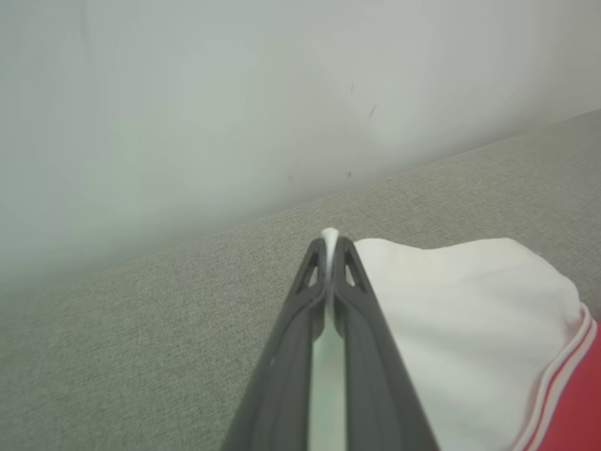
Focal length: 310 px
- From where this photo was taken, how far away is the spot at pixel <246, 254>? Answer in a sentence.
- The camera is separated from the spot at pixel <246, 254> by 25.0 cm.
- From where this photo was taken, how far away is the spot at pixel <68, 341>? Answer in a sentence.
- The camera is separated from the spot at pixel <68, 341> by 19.5 cm.
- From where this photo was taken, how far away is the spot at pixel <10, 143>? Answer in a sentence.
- The camera is separated from the spot at pixel <10, 143> by 26.9 cm.
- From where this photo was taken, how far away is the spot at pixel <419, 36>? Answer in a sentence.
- The camera is separated from the spot at pixel <419, 36> by 35.6 cm.
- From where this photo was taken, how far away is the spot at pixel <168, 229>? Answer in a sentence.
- The camera is separated from the spot at pixel <168, 229> by 38.2 cm.
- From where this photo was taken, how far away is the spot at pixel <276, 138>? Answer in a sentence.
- The camera is separated from the spot at pixel <276, 138> by 36.9 cm.
